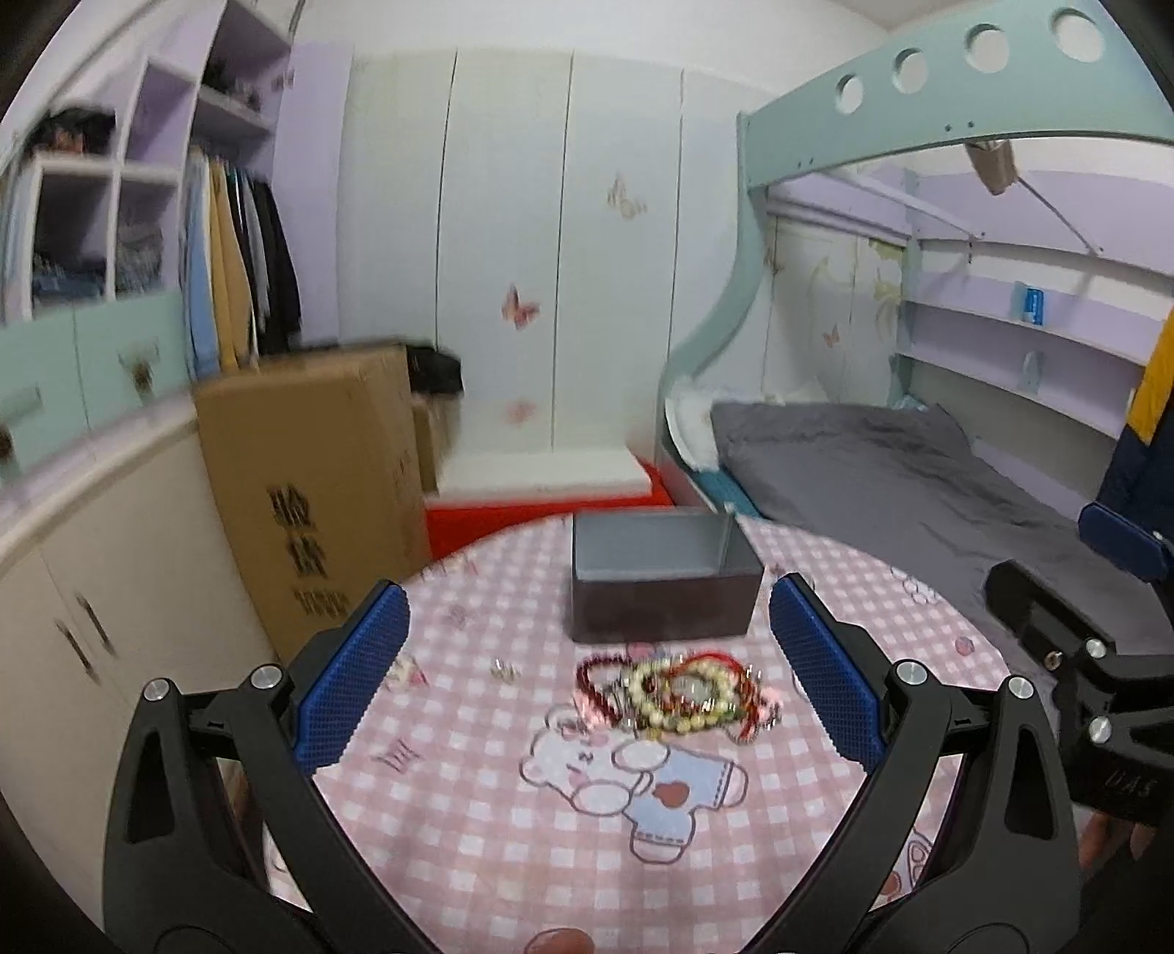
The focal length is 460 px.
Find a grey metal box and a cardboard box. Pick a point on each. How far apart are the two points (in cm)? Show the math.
Grey metal box: at (703, 558), depth ≈ 40.6 cm
Cardboard box: at (434, 415), depth ≈ 123.9 cm
Difference in the image plane ≈ 58.3 cm
Depth difference = 123.9 - 40.6 = 83.3 cm
Straight-line distance = sqrt(difference in the image plane^2 + depth difference^2) = sqrt(58.3^2 + 83.3^2) = 101.7 cm
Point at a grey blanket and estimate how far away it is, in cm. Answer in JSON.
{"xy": [894, 485], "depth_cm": 101.7}
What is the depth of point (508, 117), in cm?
116.5
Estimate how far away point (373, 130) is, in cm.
109.3
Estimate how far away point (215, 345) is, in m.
0.78
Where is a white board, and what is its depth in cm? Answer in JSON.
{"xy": [625, 107], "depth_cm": 120.4}
